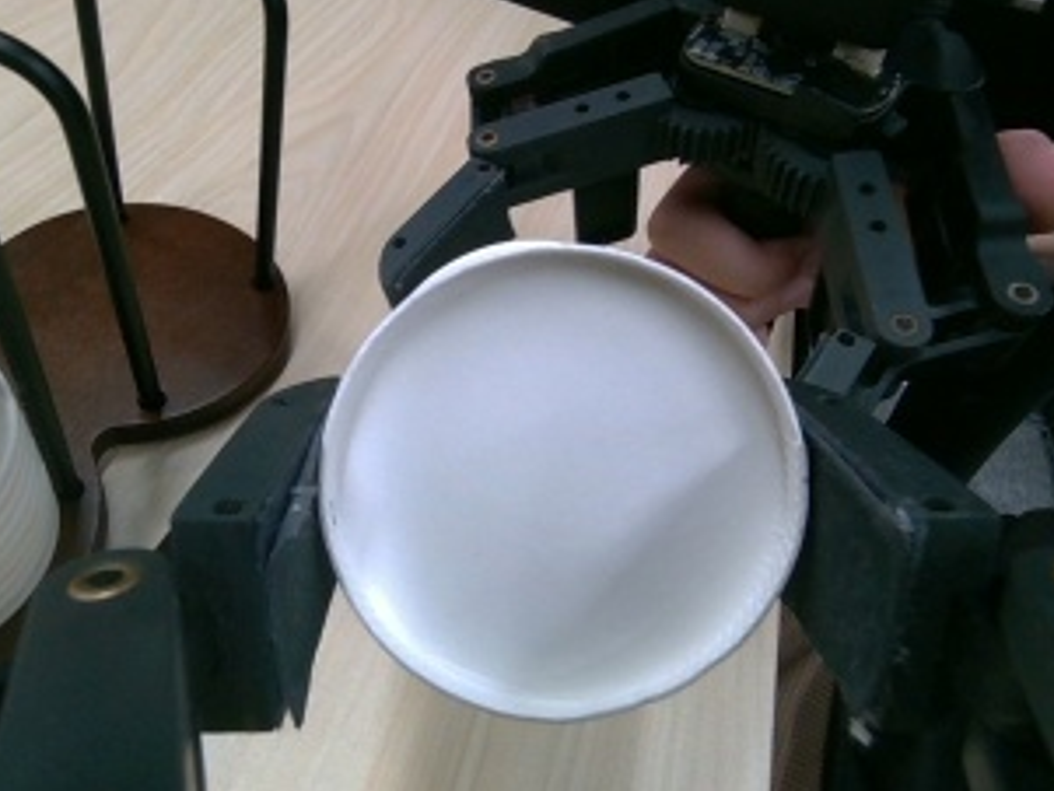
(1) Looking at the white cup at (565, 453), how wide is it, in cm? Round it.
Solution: That'd be about 5cm.
